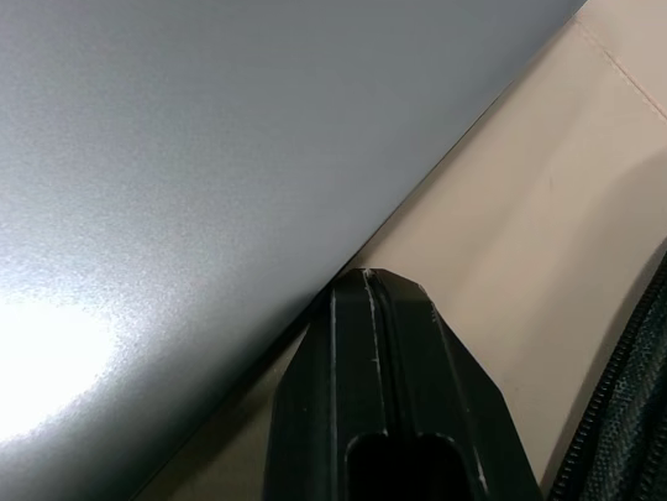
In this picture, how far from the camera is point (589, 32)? I'd estimate 152 millimetres.
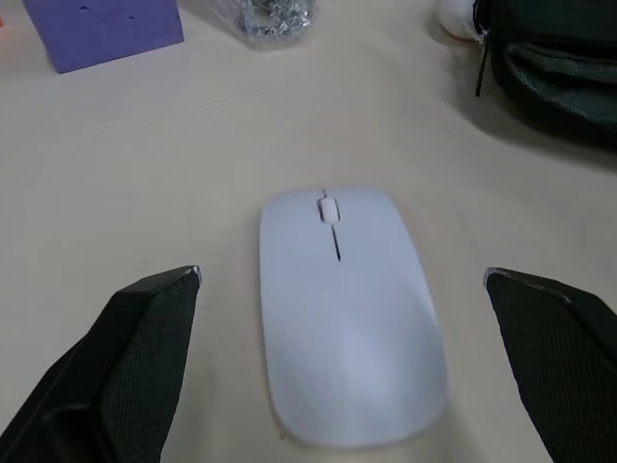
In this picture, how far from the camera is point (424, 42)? I'd estimate 314 millimetres.
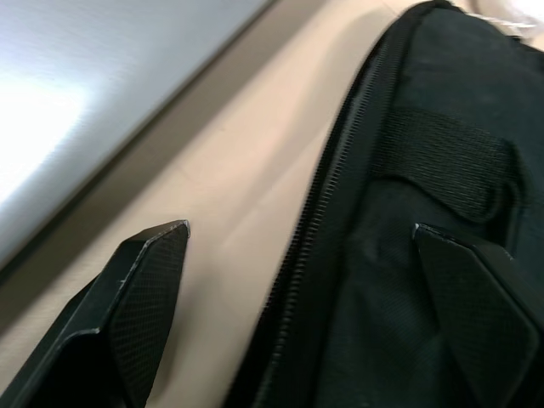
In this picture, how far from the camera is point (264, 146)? I'd estimate 122 millimetres.
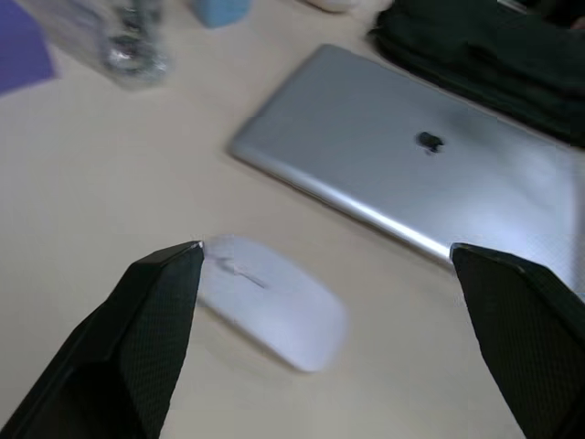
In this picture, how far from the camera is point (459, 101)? I'd estimate 415 millimetres.
